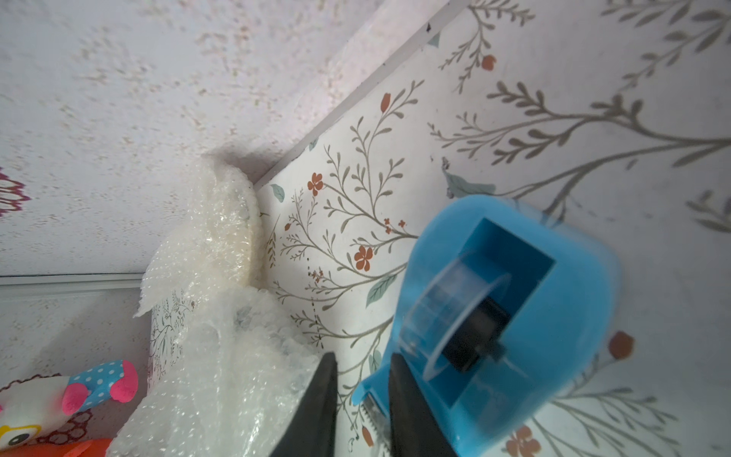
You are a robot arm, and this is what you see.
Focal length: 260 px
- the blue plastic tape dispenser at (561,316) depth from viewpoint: 63 mm.
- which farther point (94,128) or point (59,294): Point (59,294).
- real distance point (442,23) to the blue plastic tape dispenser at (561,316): 150 mm.
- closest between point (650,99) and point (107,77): Point (650,99).
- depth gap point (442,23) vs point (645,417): 63 mm.
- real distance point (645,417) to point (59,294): 855 mm.
